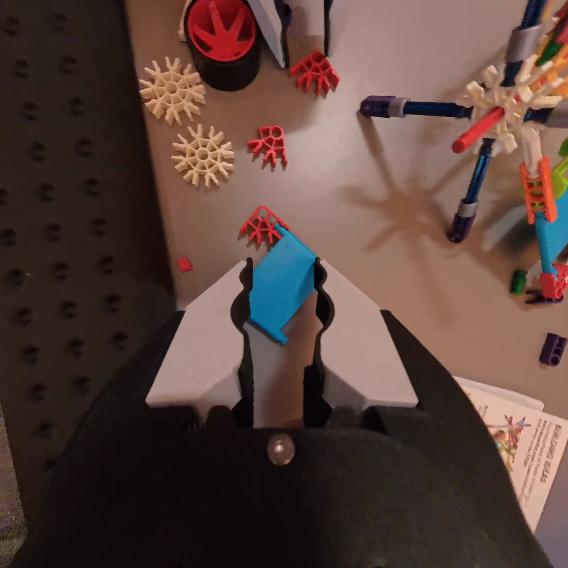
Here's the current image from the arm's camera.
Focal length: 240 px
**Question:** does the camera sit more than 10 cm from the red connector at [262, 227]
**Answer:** Yes

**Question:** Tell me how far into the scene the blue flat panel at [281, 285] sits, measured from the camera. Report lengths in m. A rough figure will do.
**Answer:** About 0.15 m

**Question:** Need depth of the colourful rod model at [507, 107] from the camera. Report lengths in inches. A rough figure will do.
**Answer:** About 4 in

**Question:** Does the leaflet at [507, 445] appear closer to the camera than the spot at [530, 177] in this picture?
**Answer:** No

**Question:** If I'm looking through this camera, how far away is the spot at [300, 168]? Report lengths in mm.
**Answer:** About 161 mm

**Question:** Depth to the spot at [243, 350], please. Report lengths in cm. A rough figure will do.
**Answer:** About 8 cm

